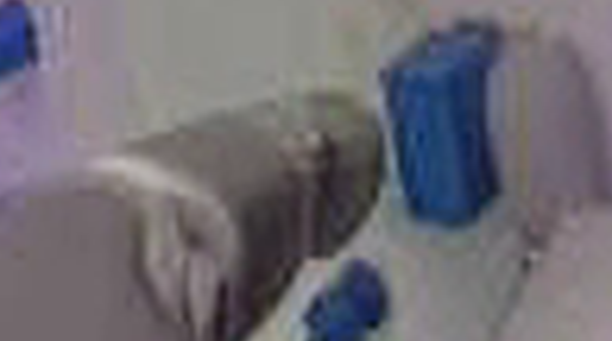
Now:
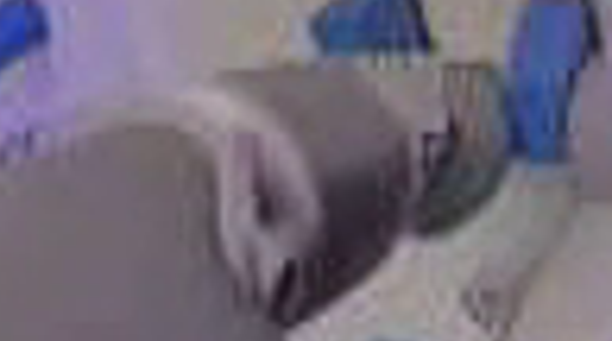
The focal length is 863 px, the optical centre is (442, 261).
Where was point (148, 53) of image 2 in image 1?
[152, 89]
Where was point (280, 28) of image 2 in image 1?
[323, 79]
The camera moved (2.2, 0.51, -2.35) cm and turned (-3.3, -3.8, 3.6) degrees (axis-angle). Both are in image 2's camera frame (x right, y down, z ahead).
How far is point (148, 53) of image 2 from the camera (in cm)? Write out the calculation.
In image 1: (152, 89)
Lens distortion: too large to triangulate
Estimated depth ≈ 22.9 cm
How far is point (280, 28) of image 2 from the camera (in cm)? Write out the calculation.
In image 1: (323, 79)
Lens distortion: too large to triangulate
Estimated depth ≈ 18.9 cm
